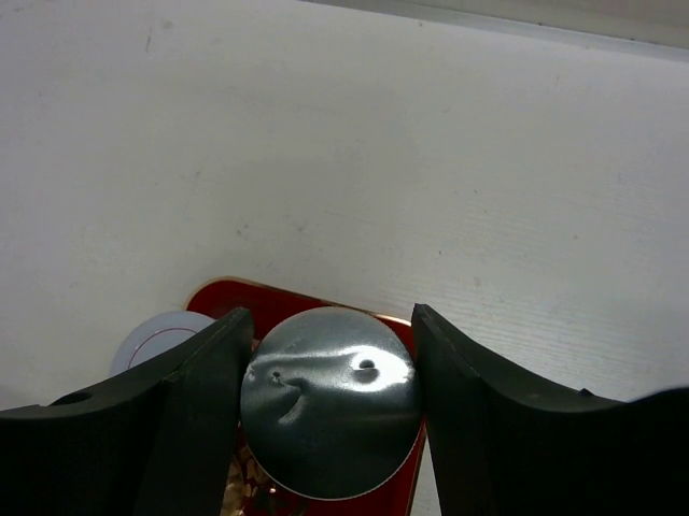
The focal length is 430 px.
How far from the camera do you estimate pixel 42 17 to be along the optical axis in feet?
1.212

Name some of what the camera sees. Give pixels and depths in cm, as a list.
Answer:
- tray (231, 294): 28.3 cm
- silver cap (331, 413): 12.6 cm

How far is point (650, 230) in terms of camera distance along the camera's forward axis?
295 millimetres

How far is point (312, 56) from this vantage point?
0.345m

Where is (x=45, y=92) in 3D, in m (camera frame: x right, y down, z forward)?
(-0.250, -0.141, 0.348)

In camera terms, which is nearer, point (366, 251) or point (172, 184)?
point (366, 251)

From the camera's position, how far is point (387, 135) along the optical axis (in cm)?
32.2

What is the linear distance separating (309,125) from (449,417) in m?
0.278

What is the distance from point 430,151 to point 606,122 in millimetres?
137

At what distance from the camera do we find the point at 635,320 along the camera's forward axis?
0.915 ft

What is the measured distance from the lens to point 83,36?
36.2 centimetres

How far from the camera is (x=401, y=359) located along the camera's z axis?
0.134m

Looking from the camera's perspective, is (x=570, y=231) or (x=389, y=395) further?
(x=570, y=231)

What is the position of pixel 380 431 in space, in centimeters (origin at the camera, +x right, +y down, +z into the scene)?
(1.0, 5.1, 12.6)

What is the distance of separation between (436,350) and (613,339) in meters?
0.232

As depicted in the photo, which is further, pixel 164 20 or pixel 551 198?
pixel 164 20

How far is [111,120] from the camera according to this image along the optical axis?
0.337 meters

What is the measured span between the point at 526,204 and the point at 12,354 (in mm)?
377
